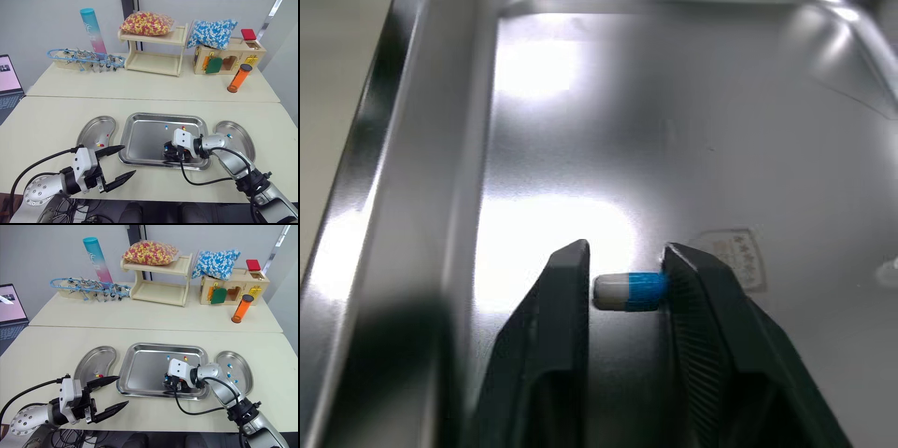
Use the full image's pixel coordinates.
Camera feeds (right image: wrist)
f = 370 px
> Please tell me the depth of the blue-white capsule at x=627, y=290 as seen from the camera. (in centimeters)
9.7
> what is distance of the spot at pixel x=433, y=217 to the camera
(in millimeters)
101
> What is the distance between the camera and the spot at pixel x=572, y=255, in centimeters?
9.7
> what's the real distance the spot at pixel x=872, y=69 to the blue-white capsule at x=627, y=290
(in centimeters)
14.6
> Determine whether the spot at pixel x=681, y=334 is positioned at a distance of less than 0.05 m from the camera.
no
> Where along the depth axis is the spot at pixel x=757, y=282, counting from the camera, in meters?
0.104
